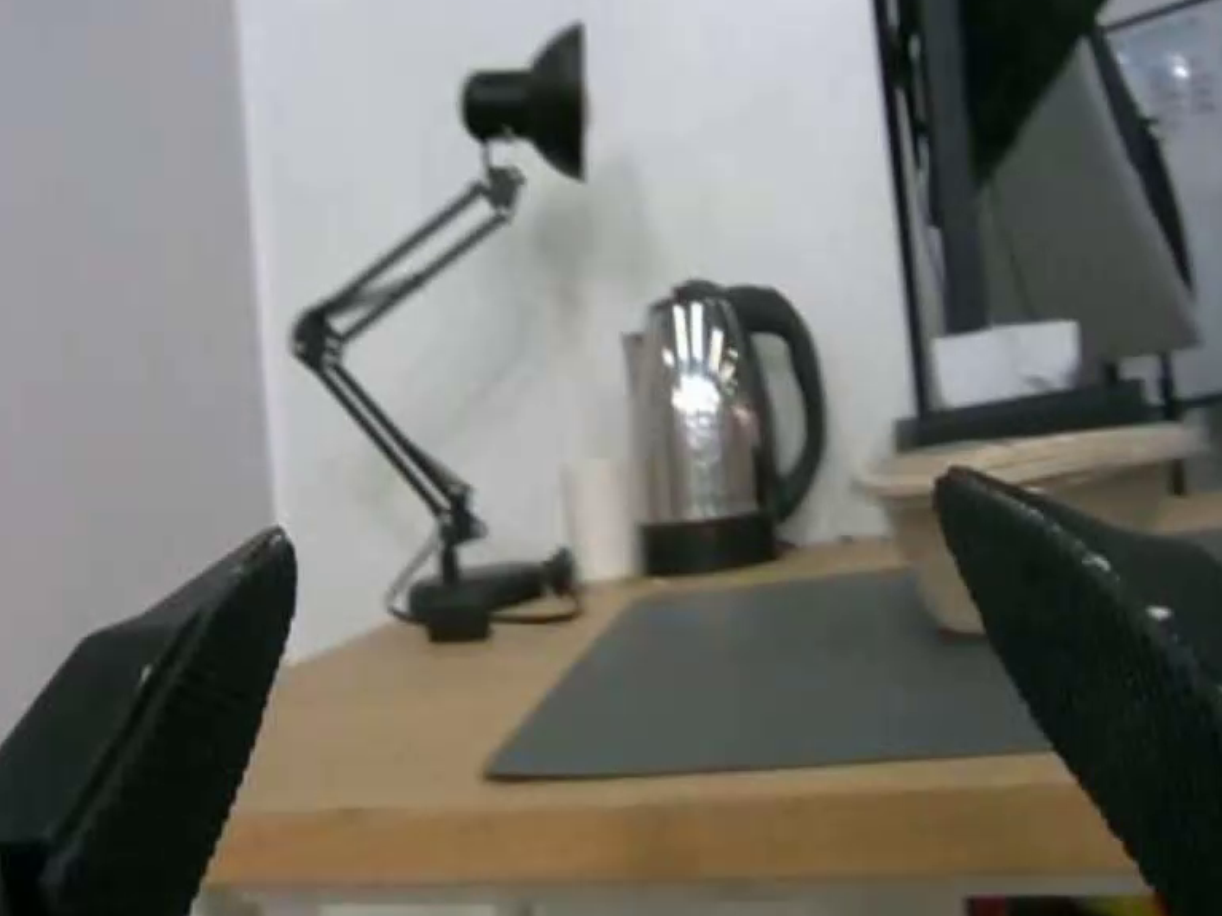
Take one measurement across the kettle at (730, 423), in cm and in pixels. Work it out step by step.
Actual span ≈ 20.5 cm
Opposite edges: (633, 431), (825, 417)
Span in the image = √((825 - 633)² + (431 - 417)²) = 193 px
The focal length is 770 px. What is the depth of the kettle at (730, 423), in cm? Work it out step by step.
Depth = focal length · actual span / span in the image = 770 · 20.5 / 193 = 81.8 cm
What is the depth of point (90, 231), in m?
0.874
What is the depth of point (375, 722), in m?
0.394
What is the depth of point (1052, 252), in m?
1.745
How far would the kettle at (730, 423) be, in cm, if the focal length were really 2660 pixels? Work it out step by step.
Depth = focal length · actual span / span in the image = 2660 · 20.5 / 193 = 282.5 cm
